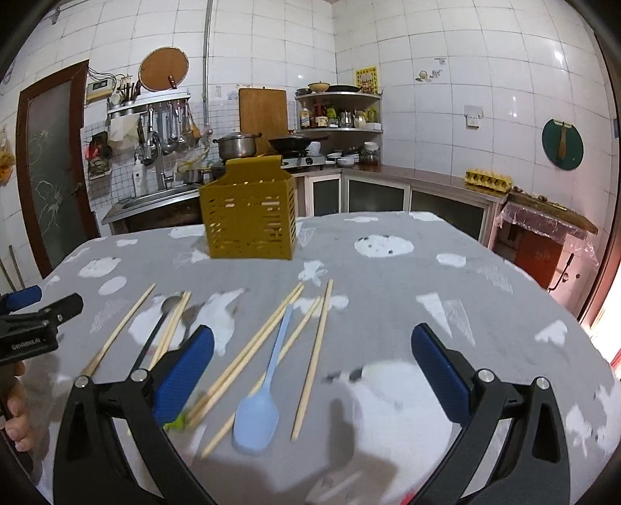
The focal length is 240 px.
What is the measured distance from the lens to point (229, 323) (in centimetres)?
25.3

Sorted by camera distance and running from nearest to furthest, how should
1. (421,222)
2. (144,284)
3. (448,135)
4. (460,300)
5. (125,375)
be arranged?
1. (125,375)
2. (460,300)
3. (144,284)
4. (421,222)
5. (448,135)

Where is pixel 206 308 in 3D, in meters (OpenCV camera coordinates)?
(-0.132, 0.067, 0.278)

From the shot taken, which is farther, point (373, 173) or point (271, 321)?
point (373, 173)

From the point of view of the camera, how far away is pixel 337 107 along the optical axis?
186.7 centimetres

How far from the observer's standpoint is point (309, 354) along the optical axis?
215mm

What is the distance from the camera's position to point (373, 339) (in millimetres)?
228

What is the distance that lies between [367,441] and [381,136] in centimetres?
218.6

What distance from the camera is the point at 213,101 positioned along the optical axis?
4.523 feet

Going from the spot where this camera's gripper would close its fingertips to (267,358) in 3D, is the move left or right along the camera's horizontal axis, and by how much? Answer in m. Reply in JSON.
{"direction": "left", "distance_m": 0.043}

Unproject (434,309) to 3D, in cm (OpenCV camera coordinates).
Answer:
(15.1, 6.6, 26.0)

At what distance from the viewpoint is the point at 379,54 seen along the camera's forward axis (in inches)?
58.98

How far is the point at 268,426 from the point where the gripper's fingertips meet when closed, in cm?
9.8

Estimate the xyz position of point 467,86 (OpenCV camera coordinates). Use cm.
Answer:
(111.4, -120.3, 111.2)

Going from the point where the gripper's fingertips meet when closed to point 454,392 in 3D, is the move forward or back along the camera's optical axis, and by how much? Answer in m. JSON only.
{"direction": "back", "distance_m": 0.069}

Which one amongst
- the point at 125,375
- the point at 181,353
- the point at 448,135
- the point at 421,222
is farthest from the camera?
the point at 448,135

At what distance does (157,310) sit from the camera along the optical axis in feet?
0.876

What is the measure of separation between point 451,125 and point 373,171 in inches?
29.89

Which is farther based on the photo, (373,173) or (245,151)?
(373,173)

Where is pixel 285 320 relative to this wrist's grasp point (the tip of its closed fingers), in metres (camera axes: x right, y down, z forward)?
(-0.030, 0.036, 0.130)

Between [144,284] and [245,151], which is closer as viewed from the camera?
[144,284]

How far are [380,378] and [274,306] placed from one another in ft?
0.496

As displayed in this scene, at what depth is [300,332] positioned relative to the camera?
0.796ft

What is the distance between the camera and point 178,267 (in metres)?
0.372

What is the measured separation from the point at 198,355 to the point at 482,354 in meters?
0.251

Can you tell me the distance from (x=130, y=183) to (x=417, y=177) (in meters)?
1.863

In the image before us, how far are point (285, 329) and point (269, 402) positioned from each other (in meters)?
0.092
